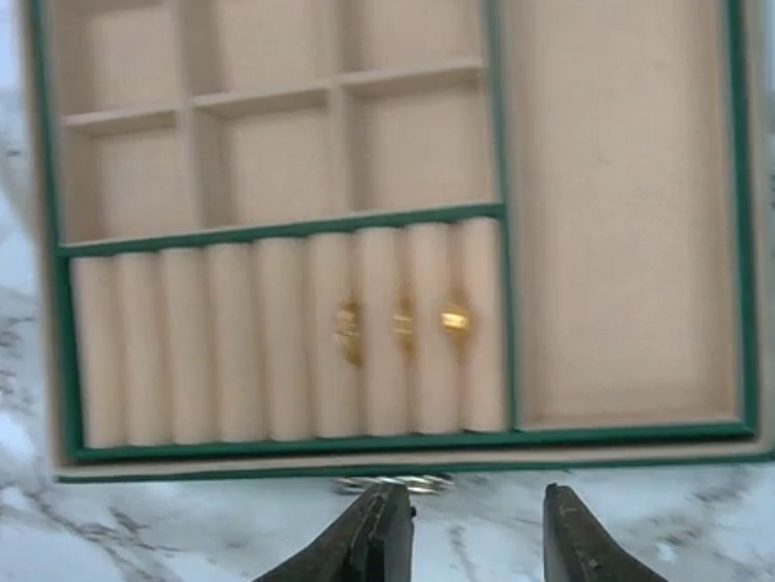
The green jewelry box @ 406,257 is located 11 cm from the end effector's fingertips.
